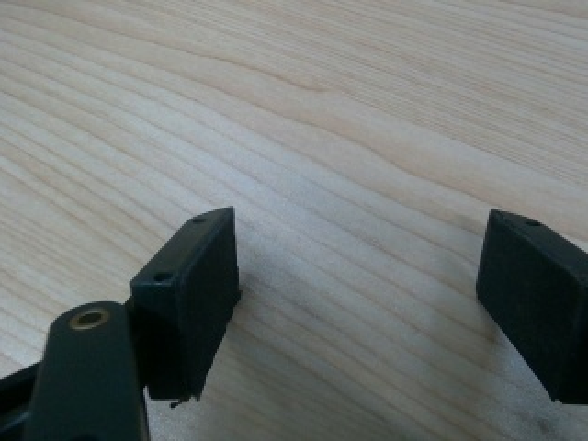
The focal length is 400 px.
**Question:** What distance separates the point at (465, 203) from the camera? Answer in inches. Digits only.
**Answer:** 4.6

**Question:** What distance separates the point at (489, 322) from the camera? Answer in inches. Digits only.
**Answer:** 3.9

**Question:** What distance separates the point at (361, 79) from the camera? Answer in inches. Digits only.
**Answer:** 5.7

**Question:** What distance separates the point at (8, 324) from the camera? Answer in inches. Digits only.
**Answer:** 4.3

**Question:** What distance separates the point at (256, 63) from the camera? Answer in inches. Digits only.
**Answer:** 6.0

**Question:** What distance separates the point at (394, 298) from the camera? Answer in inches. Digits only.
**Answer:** 4.1

